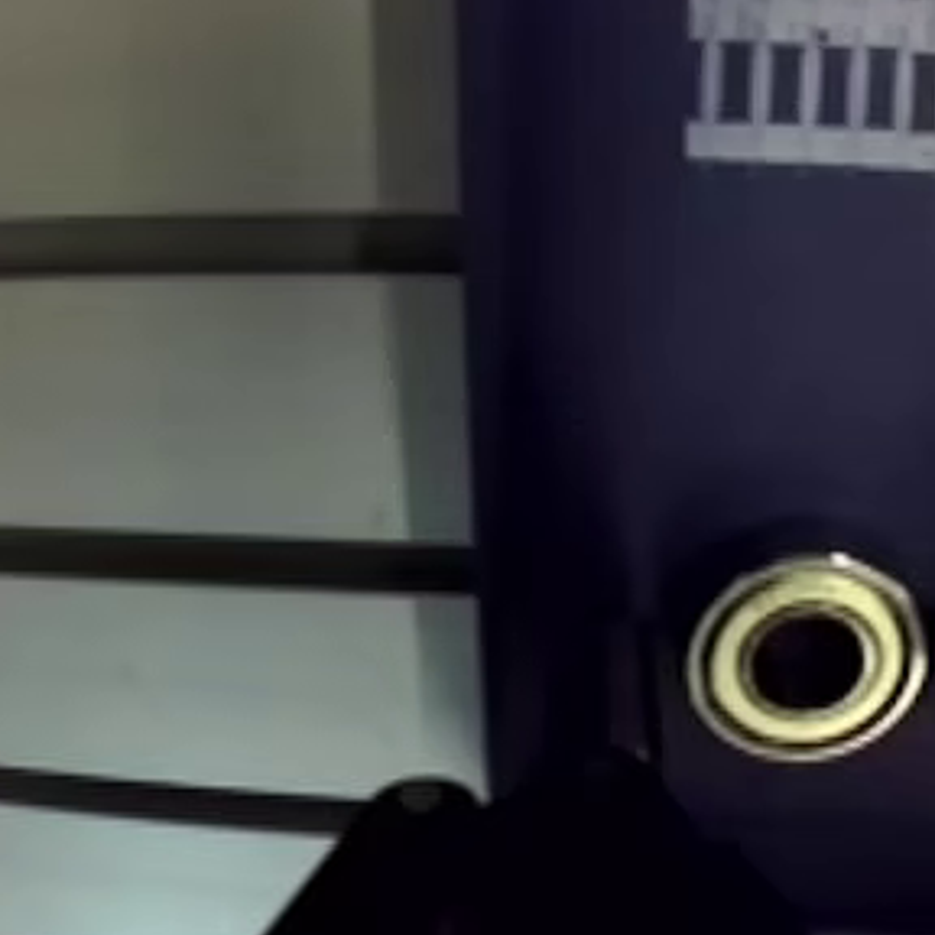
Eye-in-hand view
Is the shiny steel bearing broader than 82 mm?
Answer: Nope.
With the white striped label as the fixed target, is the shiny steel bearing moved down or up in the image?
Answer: Up.
